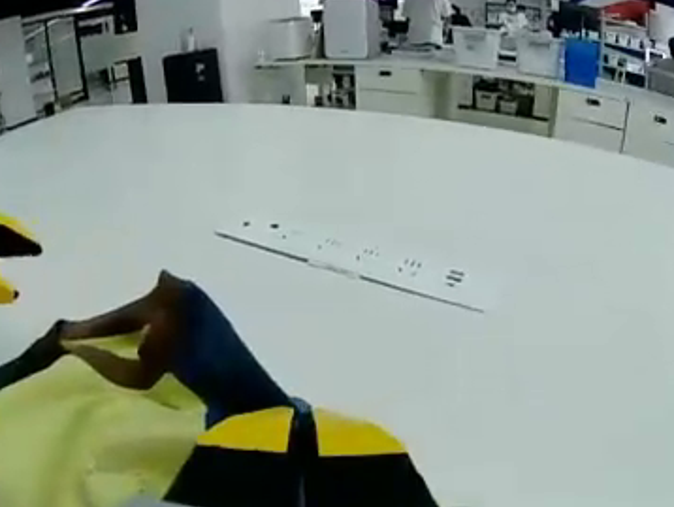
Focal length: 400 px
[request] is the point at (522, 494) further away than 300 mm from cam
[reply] No
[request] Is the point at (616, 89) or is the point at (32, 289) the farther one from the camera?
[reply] point at (616, 89)
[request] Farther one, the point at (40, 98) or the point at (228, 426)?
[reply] point at (40, 98)
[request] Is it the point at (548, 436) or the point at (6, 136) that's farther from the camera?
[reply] point at (6, 136)
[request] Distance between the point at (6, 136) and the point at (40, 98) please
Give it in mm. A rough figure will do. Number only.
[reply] 5180
